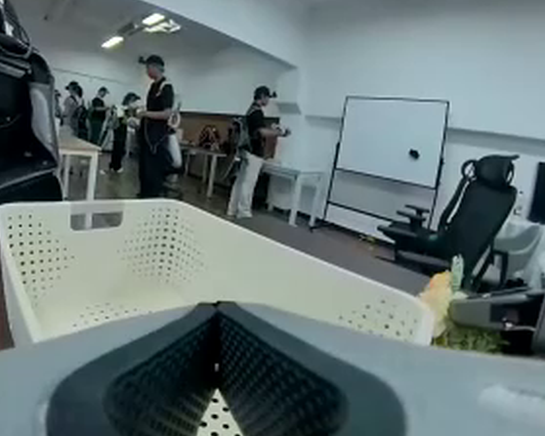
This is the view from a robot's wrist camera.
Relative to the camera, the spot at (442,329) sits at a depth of 0.33 metres.
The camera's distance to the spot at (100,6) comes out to 3.59 metres.
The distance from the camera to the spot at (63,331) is 0.29 metres.
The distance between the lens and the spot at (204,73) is 4.88 metres.
